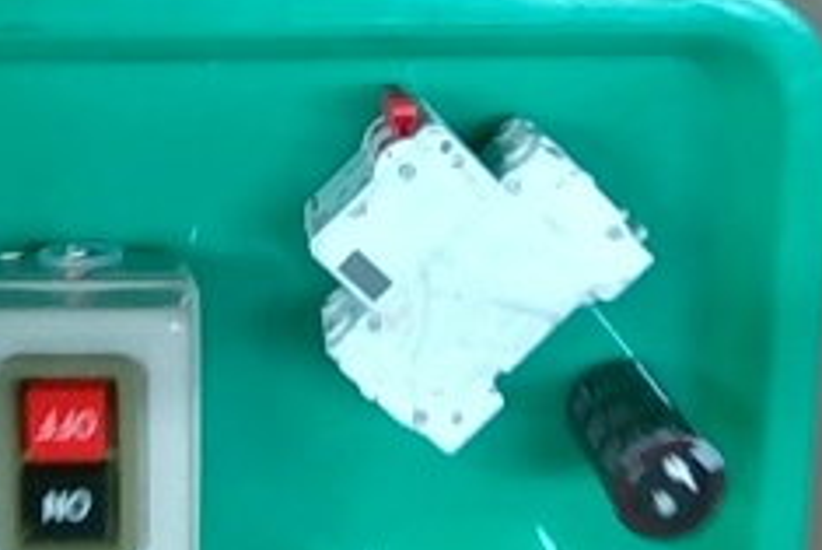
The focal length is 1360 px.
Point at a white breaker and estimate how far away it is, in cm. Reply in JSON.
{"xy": [463, 253], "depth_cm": 33.6}
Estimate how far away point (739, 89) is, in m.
0.36
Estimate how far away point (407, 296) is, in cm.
33.7
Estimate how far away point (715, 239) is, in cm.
37.6
